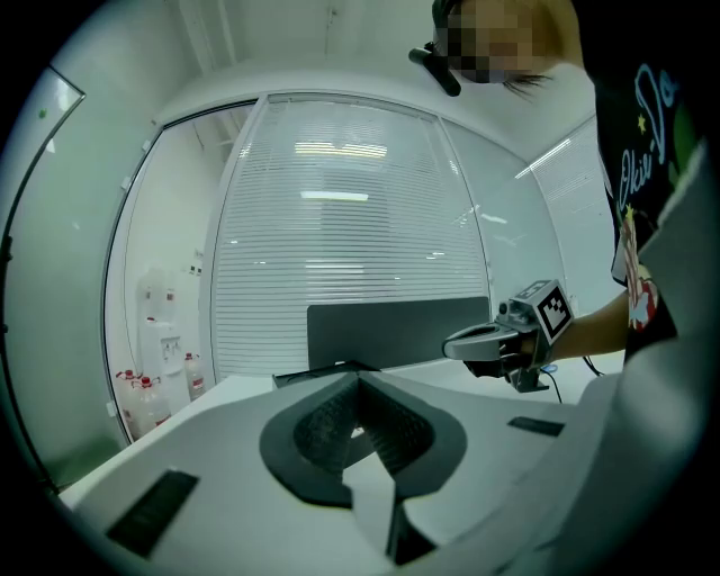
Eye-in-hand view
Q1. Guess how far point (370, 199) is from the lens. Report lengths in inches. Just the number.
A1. 27.3

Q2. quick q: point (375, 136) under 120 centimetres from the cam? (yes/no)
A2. yes

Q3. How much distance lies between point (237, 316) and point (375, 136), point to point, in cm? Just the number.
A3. 110.7

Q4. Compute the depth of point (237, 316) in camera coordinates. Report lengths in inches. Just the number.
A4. 21.7

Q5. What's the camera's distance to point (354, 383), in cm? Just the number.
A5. 9.4

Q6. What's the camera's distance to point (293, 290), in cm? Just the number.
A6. 60.1

